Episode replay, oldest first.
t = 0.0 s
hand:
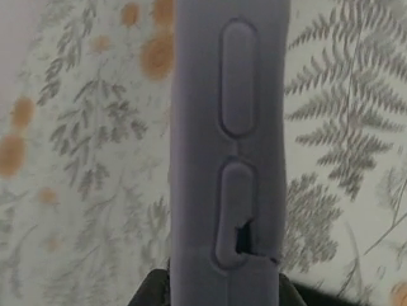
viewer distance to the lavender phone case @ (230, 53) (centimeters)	6.0
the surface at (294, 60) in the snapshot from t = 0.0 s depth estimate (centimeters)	37.0
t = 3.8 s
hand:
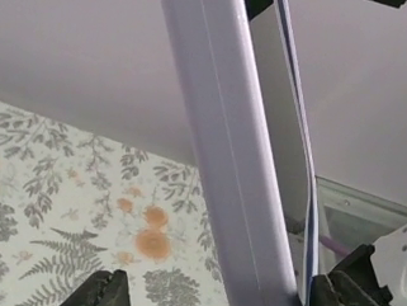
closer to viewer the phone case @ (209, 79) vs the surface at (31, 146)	phone case @ (209, 79)
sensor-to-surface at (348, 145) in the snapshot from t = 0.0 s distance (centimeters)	34.2
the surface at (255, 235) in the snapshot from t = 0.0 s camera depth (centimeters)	6.4
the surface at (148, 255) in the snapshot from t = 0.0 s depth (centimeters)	40.7
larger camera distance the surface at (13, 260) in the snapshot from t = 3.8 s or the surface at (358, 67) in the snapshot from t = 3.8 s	surface at (358, 67) in the snapshot from t = 3.8 s
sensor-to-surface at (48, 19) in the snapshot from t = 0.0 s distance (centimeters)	51.7
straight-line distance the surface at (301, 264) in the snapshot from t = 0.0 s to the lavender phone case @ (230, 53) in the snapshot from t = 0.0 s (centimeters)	30.2
